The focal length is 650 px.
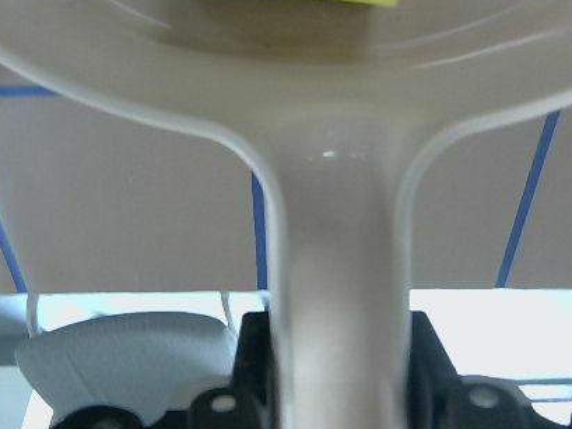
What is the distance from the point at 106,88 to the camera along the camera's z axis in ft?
0.479

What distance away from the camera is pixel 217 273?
0.576m

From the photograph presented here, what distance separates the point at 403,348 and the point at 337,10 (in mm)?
101

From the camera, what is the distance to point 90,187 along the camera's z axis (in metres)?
0.520

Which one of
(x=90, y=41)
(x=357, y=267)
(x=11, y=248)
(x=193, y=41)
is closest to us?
(x=357, y=267)

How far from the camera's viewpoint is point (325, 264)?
138 millimetres

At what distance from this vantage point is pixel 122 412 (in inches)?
4.31

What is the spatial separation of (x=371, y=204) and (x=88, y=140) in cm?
39.7

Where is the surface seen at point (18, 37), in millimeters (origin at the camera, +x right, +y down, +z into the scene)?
(-61, -41, 149)

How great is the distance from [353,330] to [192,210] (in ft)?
1.344

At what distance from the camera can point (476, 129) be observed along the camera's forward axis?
13.8cm

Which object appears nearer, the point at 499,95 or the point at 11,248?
the point at 499,95

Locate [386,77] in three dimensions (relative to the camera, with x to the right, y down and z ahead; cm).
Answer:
(2.7, -3.6, 17.2)

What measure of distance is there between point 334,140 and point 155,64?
0.056 m

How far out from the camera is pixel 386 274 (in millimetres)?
137

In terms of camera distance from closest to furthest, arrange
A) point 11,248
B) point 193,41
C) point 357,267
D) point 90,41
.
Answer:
1. point 357,267
2. point 90,41
3. point 193,41
4. point 11,248

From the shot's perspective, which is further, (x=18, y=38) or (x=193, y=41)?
(x=193, y=41)

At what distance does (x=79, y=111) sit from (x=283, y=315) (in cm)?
38.4

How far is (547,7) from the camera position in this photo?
17.9 centimetres

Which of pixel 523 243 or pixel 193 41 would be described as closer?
pixel 193 41

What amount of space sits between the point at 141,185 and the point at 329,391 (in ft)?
1.333

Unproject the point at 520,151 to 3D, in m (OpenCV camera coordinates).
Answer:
(0.184, -0.049, 0.509)

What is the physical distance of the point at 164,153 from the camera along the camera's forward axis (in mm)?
502
